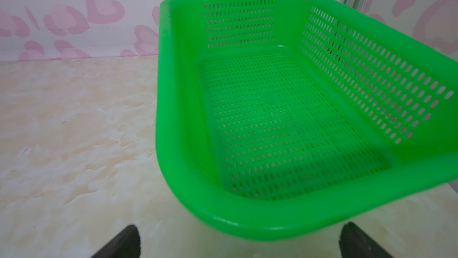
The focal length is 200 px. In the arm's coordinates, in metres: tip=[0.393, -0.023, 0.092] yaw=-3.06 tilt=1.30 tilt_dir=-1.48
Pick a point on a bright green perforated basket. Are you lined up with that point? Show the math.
Bright green perforated basket: at (164, 96)
Spot straight below the gripper: (236, 234)
Error right in the picture ≈ -0.051 m
Error up in the picture ≈ 0.082 m
Picture right, in the arm's axes = (cos(yaw), sin(yaw)) = (cos(-3.06), sin(-3.06)) = (-0.997, -0.082)
Picture up, in the arm's axes = (-sin(yaw), cos(yaw)) = (0.082, -0.997)
Move = error right × picture right + error up × picture up = -0.051 × (-0.997, -0.082) + 0.082 × (0.082, -0.997) = (0.058, -0.078) m
Goal = tip + move = (0.393, -0.023) + (0.058, -0.078) = (0.451, -0.101) m
Length of the move = √(0.058² + (-0.078)²) = 0.097 m
Lined up (within 0.02 m)? 0.097 ≥ 0.02, so no
